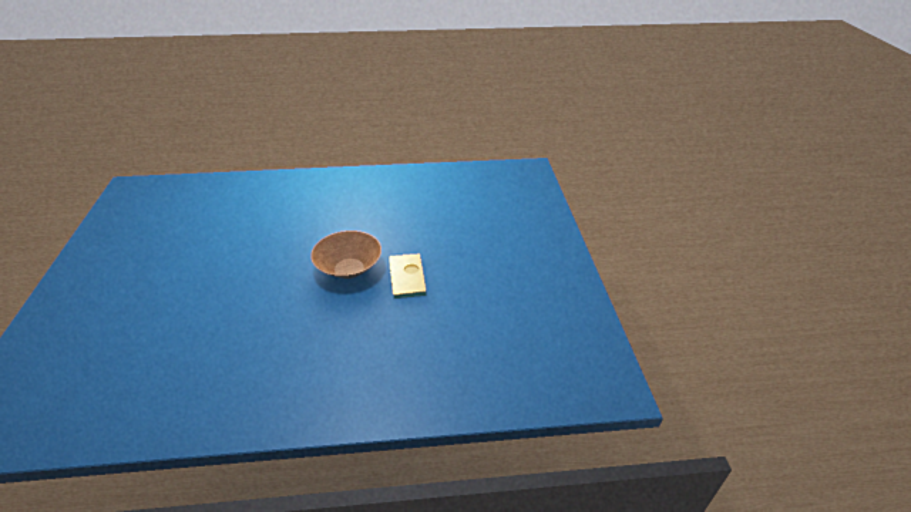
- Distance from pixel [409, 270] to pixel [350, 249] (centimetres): 14.5 centimetres
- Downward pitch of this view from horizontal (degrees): 40°
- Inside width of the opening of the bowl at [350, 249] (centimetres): 14.2 centimetres
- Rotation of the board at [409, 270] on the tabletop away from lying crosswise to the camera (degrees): 81°
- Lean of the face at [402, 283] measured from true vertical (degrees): 90°
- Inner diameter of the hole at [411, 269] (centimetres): 3.3 centimetres
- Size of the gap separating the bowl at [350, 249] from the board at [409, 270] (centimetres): 3.3 centimetres
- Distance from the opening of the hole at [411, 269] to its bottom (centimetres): 0.7 centimetres
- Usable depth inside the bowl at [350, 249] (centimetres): 4.6 centimetres
